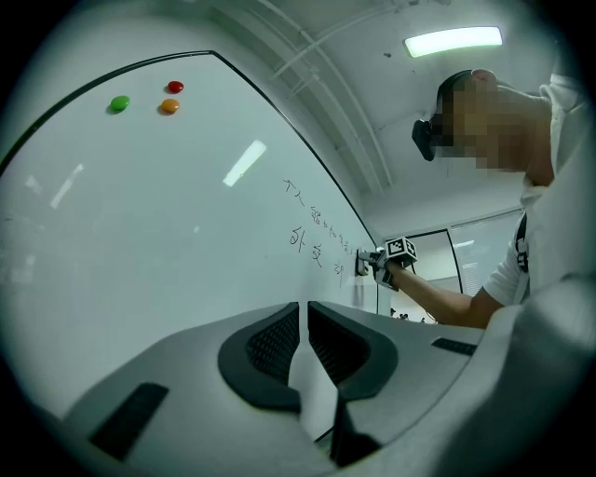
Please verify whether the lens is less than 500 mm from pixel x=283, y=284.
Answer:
Yep.
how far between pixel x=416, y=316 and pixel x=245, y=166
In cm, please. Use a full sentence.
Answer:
Pixel x=245, y=166 lies at a distance from pixel x=416, y=316 of about 379.1 cm.
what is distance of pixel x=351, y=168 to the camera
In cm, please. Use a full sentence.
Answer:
The distance between the lens and pixel x=351, y=168 is 223.0 cm.
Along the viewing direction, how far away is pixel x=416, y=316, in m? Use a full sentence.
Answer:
The estimated depth of pixel x=416, y=316 from the camera is 2.244 m.
